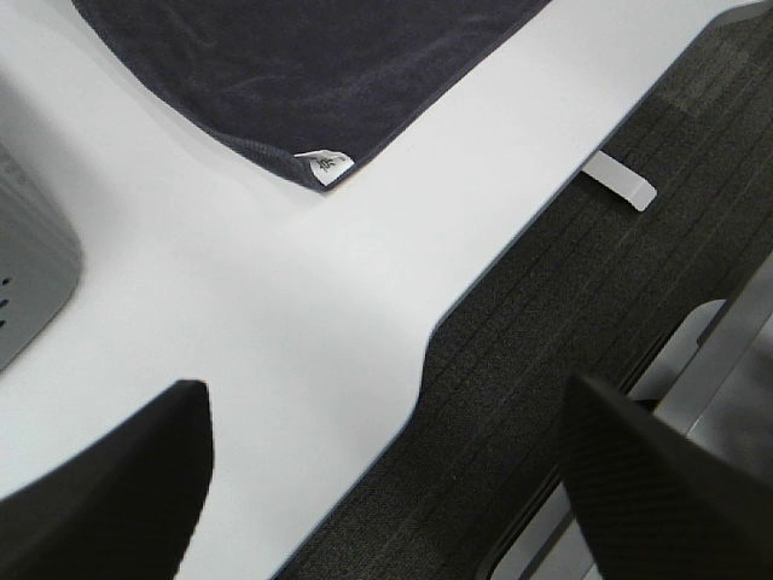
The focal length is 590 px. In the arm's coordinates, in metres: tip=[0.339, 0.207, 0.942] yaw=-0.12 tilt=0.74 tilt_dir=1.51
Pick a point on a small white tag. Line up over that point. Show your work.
Small white tag: at (329, 163)
Going straight down, the gripper lands at: (403, 488)
Offset right in the image ~ -0.044 m
Offset up in the image ~ 0.186 m
Image right, in the arm's axes = (cos(yaw), sin(yaw)) = (cos(-0.12), sin(-0.12)) = (0.993, -0.120)
Image up, in the arm's axes = (-sin(yaw), cos(yaw)) = (0.120, 0.993)
Move = offset right * image right + offset up * image up = -0.044 * (0.993, -0.120) + 0.186 * (0.120, 0.993) = (-0.021, 0.190) m
Goal = tip + move = (0.339, 0.207) + (-0.021, 0.190) = (0.318, 0.397) m
Length of the move = sqrt((-0.021)**2 + 0.190**2) = 0.191 m
Already lined up (within 0.02 m)? 0.191 >= 0.02, so no
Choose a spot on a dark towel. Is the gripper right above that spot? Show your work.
Dark towel: at (283, 79)
Going straight down, the gripper lands at: (403, 488)
Offset right in the image ~ -0.079 m
Offset up in the image ~ 0.258 m
Image right, in the arm's axes = (cos(yaw), sin(yaw)) = (cos(-0.12), sin(-0.12)) = (0.993, -0.120)
Image up, in the arm's axes = (-sin(yaw), cos(yaw)) = (0.120, 0.993)
Move = offset right * image right + offset up * image up = -0.079 * (0.993, -0.120) + 0.258 * (0.120, 0.993) = (-0.047, 0.266) m
Goal = tip + move = (0.339, 0.207) + (-0.047, 0.266) = (0.292, 0.473) m
Length of the move = sqrt((-0.047)**2 + 0.266**2) = 0.270 m
Lined up (within 0.02 m)? 0.270 >= 0.02, so no
